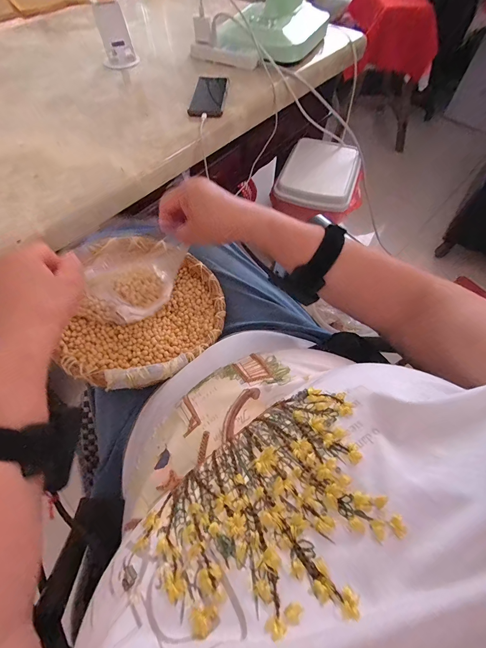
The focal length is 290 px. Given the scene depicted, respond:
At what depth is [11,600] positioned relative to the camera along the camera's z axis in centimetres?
18.0

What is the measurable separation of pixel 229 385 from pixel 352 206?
0.829 m

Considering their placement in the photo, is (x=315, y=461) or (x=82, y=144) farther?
(x=82, y=144)

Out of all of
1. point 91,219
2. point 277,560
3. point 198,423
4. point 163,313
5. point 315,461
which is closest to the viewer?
point 277,560

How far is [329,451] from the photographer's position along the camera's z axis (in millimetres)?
154

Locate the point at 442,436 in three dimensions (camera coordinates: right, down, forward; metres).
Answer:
(0.104, 0.059, 0.154)

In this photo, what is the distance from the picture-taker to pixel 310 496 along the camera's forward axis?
14.3 centimetres

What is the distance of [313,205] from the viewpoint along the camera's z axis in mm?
781

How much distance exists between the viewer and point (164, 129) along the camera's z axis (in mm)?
621

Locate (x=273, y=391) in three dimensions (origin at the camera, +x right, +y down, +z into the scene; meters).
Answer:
(0.023, 0.052, 0.227)

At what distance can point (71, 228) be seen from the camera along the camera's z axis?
515 mm

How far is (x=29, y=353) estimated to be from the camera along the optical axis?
0.737 ft

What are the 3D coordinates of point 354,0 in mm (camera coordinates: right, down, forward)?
(578, -1673, 1524)

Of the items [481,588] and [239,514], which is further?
[239,514]

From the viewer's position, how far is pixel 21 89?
71.4 centimetres

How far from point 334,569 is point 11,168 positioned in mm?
732

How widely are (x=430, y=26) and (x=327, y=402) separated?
5.412 ft

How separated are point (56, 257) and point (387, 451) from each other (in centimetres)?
32.1

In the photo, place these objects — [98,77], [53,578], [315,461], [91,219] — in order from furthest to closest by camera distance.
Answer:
[98,77] > [91,219] > [53,578] > [315,461]

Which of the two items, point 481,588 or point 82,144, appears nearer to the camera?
point 481,588

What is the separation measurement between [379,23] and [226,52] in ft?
3.122

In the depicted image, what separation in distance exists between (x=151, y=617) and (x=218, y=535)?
0.039 m

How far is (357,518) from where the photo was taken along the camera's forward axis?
0.442 feet
